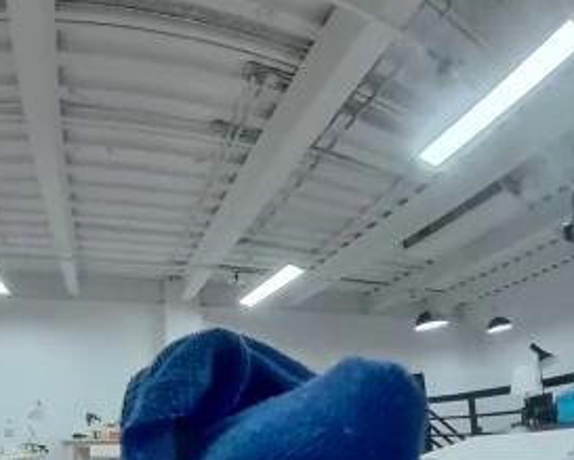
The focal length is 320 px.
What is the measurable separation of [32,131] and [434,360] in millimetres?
5660

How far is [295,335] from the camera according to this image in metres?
4.362

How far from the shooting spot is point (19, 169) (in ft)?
6.626

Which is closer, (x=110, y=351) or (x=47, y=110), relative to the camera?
(x=47, y=110)

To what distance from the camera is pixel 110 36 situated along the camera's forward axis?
4.962 feet

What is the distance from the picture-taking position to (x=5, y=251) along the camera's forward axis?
9.143 ft

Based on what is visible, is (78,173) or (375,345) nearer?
(78,173)

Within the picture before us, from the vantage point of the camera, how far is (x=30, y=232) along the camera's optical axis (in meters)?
2.662

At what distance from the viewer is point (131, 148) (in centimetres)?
219.9

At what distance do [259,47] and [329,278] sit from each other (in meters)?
2.995

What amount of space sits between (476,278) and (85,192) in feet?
16.770

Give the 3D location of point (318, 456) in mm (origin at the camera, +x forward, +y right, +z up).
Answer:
(61, 10, -49)

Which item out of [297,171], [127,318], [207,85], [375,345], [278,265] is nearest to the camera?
[207,85]

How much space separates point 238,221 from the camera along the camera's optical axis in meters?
2.833

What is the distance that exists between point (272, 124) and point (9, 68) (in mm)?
1719

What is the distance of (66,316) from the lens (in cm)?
311.1

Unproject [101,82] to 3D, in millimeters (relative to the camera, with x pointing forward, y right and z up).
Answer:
(1716, -1047, 962)

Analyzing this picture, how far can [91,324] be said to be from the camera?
3.222 metres

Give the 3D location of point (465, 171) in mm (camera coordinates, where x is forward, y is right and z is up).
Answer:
(2856, 1563, 550)

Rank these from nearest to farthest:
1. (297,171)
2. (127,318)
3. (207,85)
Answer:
(207,85) → (297,171) → (127,318)

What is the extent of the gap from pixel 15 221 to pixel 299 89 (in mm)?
2855

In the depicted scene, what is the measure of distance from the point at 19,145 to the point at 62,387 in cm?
267.0

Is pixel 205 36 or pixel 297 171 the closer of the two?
pixel 205 36
